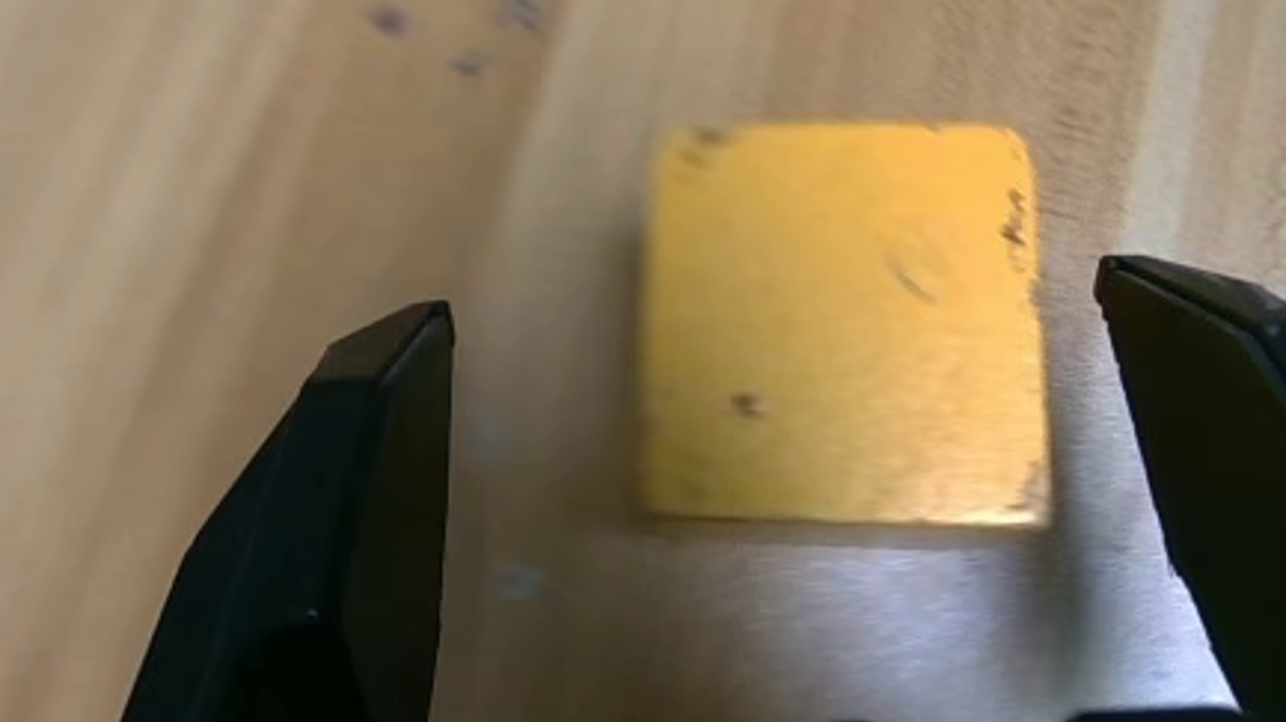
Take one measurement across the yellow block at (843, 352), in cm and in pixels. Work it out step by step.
Physical size ≈ 4.1 cm
Opposite edges: (843, 123), (843, 524)
Size in pixels = 524 − 123 = 401 px
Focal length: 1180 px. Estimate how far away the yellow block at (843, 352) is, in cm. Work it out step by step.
Depth = focal length × physical size ÷ size in pixels = 1180 × 4.1 ÷ 401 = 12.1 cm
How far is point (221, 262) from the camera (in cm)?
16.2
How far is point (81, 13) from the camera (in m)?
0.17
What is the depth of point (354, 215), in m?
0.16
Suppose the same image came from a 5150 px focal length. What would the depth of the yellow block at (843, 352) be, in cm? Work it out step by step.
Depth = focal length × physical size ÷ size in pixels = 5150 × 4.1 ÷ 401 = 52.7 cm
